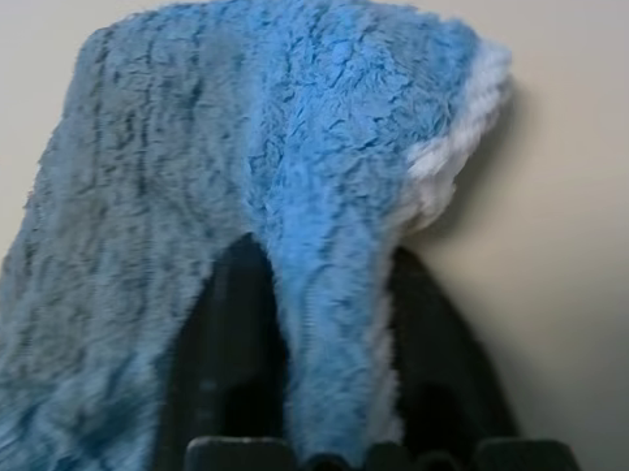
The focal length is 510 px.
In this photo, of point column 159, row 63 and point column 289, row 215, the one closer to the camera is point column 289, row 215.
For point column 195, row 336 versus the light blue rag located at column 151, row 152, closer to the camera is point column 195, row 336.
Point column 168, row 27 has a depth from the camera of five inches.
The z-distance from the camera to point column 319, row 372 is three inches.
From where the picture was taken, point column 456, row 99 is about four inches away.
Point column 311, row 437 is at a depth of three inches.
